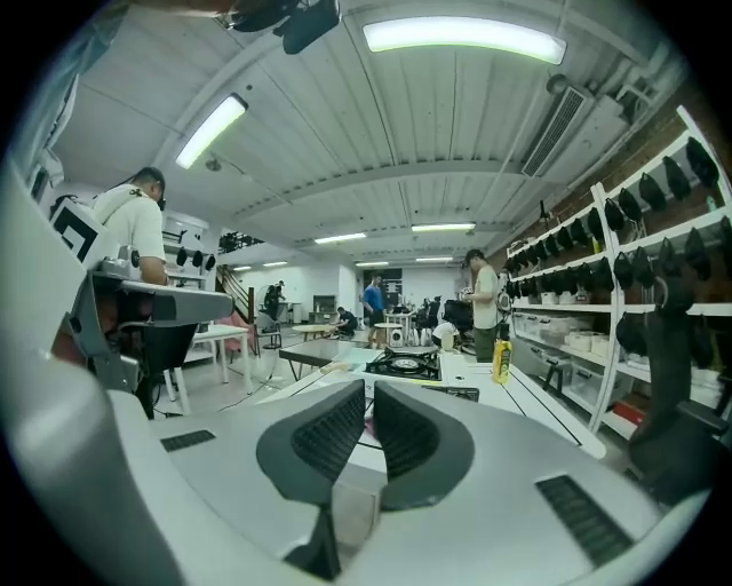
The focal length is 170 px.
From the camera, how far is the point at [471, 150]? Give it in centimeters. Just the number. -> 161.2
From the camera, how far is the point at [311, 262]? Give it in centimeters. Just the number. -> 514.9
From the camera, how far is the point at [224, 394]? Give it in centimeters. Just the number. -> 152.6
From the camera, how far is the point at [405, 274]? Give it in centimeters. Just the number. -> 543.4
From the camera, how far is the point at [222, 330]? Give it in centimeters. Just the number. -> 150.7
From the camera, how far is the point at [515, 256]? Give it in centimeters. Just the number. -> 224.8
